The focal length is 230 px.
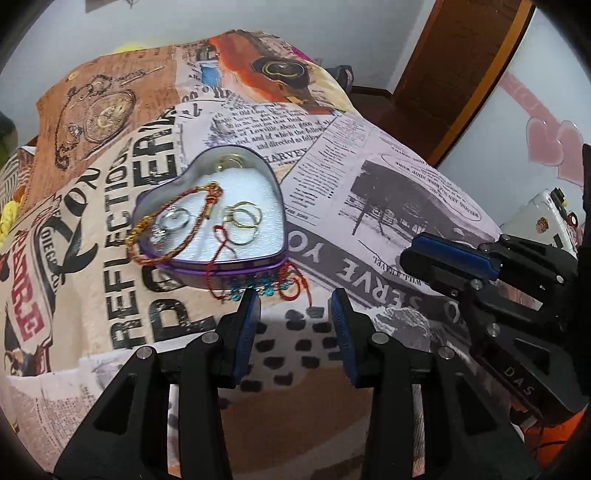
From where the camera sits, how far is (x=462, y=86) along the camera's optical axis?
103.4 centimetres

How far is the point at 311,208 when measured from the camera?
0.559ft

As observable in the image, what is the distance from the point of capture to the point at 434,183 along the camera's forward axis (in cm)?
20.5

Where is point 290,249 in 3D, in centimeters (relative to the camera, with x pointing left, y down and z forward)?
(0.3, 0.7, 15.1)

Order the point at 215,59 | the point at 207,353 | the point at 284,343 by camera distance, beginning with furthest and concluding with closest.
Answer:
the point at 215,59 > the point at 284,343 > the point at 207,353

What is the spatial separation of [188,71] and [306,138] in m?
0.36

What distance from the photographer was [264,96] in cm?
41.6

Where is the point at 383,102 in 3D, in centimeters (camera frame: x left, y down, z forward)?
(-79.5, -123.6, 169.3)

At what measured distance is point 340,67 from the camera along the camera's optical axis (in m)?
1.18

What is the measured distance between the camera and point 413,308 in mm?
130

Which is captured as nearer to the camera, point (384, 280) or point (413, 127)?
point (384, 280)

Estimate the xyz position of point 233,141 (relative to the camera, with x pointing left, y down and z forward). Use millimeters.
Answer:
(59, -91, 196)

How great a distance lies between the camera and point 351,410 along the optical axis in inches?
3.73

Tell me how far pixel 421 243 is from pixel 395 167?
121 millimetres

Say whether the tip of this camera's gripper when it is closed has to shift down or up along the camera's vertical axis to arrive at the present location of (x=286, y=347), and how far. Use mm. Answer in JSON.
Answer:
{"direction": "down", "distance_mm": 27}

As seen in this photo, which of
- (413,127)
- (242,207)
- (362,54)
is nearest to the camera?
(242,207)

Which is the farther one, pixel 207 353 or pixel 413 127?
pixel 413 127

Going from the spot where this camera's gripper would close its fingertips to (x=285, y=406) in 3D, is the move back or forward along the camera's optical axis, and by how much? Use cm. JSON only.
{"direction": "back", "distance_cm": 3.5}

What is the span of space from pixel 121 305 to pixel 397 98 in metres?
2.27

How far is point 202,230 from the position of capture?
0.401ft

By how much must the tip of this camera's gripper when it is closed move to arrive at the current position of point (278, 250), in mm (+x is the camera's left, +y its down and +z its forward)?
(9, -29, -14)

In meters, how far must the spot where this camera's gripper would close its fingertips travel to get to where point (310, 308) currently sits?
0.01

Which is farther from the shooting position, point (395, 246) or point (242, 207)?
point (395, 246)

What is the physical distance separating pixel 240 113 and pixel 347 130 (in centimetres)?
12.4

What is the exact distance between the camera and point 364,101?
5.282 ft

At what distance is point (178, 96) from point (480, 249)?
44.2 centimetres

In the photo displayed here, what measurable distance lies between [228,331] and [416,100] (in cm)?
212.5
